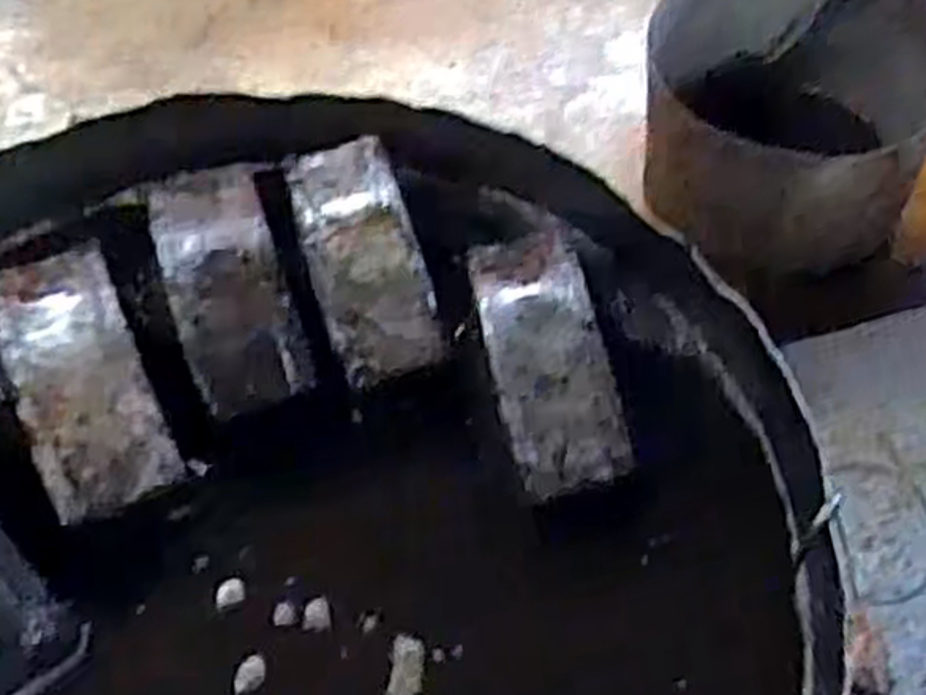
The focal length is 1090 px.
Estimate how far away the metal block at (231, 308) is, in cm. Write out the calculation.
Edges: (190, 173), (263, 410)
Actual size ≈ 13.7 cm
Size in the image = √((263 - 190)² + (410 - 173)²) = 248 px
Depth = focal length · actual size / size in the image = 1090 · 13.7 / 248 = 60.2 cm
